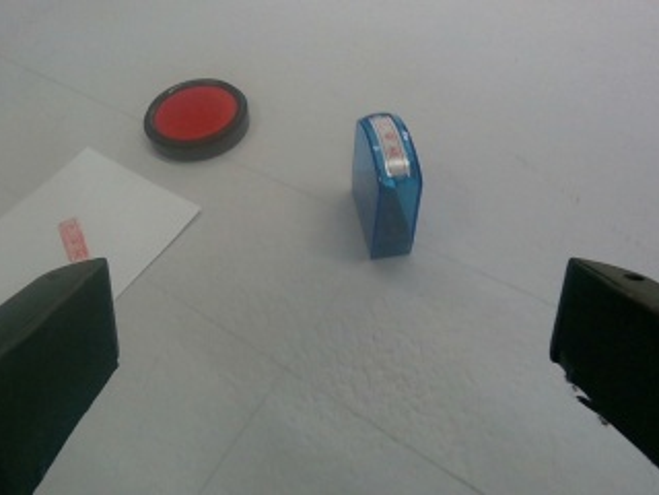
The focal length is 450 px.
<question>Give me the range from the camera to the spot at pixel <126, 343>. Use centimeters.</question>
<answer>roughly 21.0 centimeters</answer>
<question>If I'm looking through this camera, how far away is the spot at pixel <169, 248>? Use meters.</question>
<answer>roughly 0.240 meters</answer>
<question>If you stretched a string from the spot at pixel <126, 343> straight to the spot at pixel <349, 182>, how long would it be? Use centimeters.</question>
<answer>roughly 14.9 centimeters</answer>
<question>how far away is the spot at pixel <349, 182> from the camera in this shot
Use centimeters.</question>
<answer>roughly 26.5 centimeters</answer>
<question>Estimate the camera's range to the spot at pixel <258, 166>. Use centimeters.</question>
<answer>roughly 27.5 centimeters</answer>
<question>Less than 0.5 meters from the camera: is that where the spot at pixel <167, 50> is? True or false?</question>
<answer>true</answer>
